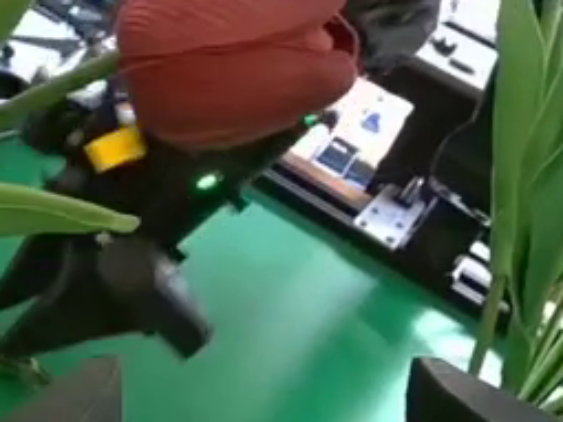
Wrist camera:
The surface at (56,332) — depth in millimeters? Answer: 335 mm.
i need the depth for the surface at (14,211)
Report lengths in millimeters. Answer: 156 mm.
Tell me the distance from the camera to the surface at (427,237). Report lengths in millimeters. Answer: 743 mm.
Is the surface at (195,345) nearer than 600 mm to the camera or not? Return a boolean. Answer: True
Check whether the surface at (96,376) lies at a greater depth than the surface at (422,317). Return a boolean. Answer: False
From the surface at (56,332), how far is the surface at (427,237) in millimeters? Answer: 481 mm.
Need depth of the surface at (51,259) from the camera. Report lengths in millimeters. Answer: 369 mm.
If you measured straight from the surface at (195,345) to the surface at (51,259) with a ruler, what would you get in millimeters? Answer: 111 mm.
